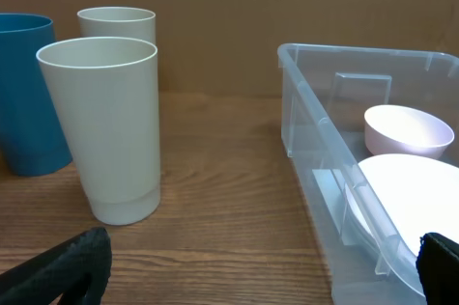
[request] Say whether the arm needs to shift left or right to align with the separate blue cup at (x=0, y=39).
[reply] I'm going with left.
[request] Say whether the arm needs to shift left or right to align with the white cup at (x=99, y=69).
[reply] I'm going with left.
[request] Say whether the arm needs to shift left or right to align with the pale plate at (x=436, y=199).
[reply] I'm going with right.
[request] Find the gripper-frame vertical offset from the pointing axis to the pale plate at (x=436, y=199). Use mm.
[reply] It's 150 mm down.
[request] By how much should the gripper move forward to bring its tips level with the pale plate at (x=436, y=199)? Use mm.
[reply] Estimated 211 mm.
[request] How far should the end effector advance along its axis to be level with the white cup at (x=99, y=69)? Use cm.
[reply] Roughly 14.8 cm ahead of the tips.
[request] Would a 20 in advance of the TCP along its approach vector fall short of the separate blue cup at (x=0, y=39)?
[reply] Nope
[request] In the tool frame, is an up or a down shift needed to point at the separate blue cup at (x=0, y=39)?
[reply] You'd move up.
